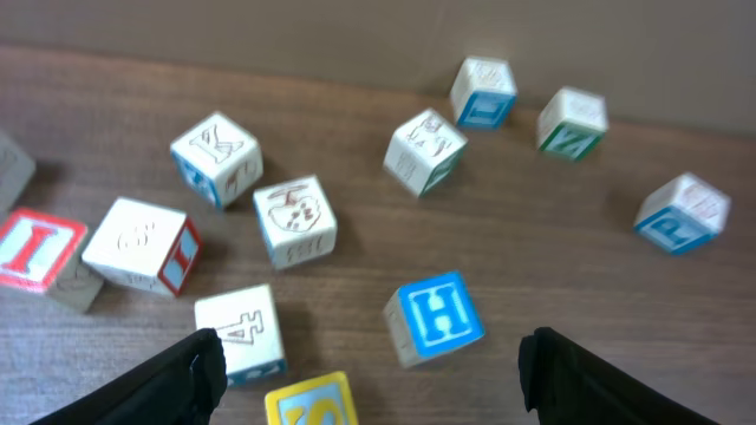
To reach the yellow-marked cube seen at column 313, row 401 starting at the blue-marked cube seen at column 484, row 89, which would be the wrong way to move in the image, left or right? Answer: right
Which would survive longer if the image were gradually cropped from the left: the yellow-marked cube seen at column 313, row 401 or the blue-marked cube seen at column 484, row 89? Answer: the blue-marked cube
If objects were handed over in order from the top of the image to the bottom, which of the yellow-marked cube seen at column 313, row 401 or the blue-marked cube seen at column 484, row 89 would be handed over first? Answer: the blue-marked cube
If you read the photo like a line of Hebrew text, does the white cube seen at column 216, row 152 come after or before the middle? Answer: after
